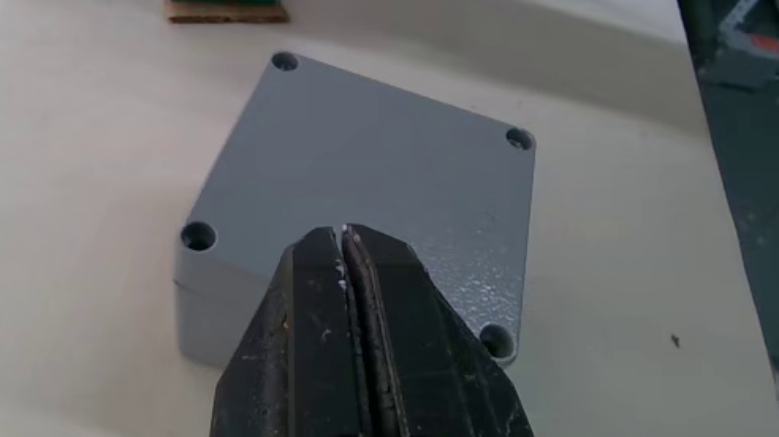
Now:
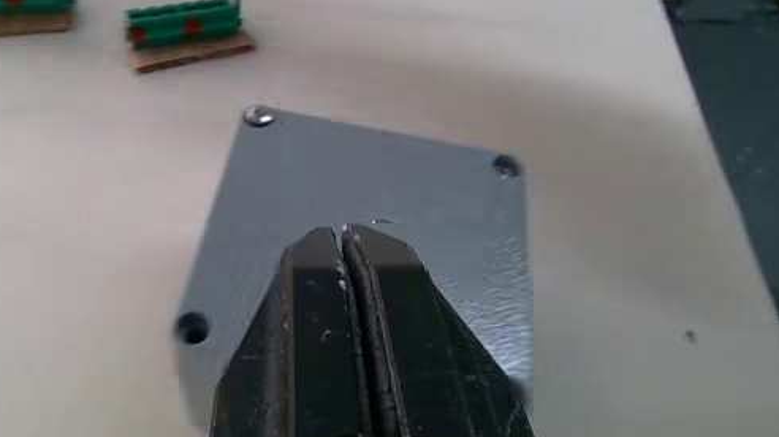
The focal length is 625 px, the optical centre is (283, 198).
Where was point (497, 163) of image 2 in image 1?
[509, 136]
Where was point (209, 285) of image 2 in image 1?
[225, 203]
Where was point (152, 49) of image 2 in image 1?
[189, 2]
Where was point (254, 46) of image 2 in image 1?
[288, 19]
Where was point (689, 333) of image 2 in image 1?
[674, 336]
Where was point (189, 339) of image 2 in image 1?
[191, 246]
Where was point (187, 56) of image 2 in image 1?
[222, 15]
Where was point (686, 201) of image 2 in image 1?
[691, 220]
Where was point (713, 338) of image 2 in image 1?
[703, 349]
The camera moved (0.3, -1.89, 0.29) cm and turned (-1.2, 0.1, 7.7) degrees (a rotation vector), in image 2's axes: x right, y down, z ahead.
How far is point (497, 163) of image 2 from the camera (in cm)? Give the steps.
Match in image 1: (509, 136)
Lens distortion: small
Corrected for the turn = (509, 136) rotated by (1.2, -0.1, -7.7) degrees = (497, 93)
Parallax in y = 93 - 163 = -70 px
Pixels from centre = 93 - 198 = -105 px
Depth = (focal length * move down - pixels from centre * move ahead) / parallax = (625 * (-1.89) - (-105) * 0.29) / (-70) = (-1181.25 - (-30.45)) / (-70) = -1150.8 / (-70) = 16.4 cm
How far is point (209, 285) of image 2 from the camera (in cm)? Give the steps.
Match in image 1: (225, 203)
Lens distortion: small
Corrected for the turn = (225, 203) rotated by (1.2, -0.1, -7.7) degrees = (224, 198)
Parallax in y = 198 - 285 = -87 px
Pixels from centre = 198 - 198 = 0 px
Depth = (focal length * move down - pixels from centre * move ahead) / parallax = (625 * (-1.89) - 0 * 0.29) / (-87) = (-1181.25 - 0) / (-87) = -1181.25 / (-87) = 13.6 cm
